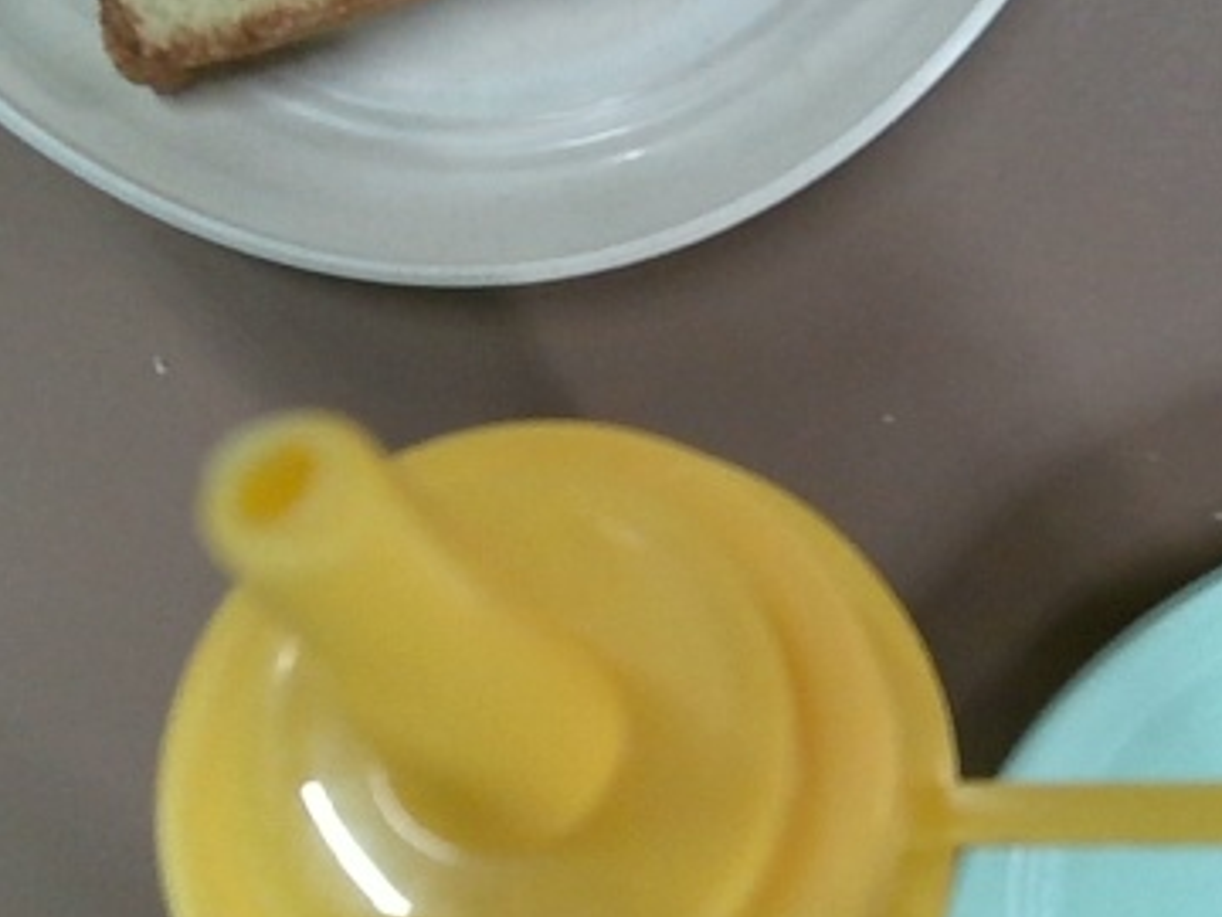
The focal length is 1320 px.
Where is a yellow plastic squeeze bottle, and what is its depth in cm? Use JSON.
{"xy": [561, 762], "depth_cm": 8.9}
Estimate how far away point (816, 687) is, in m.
0.10
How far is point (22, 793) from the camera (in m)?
0.27
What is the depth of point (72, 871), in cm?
28.2
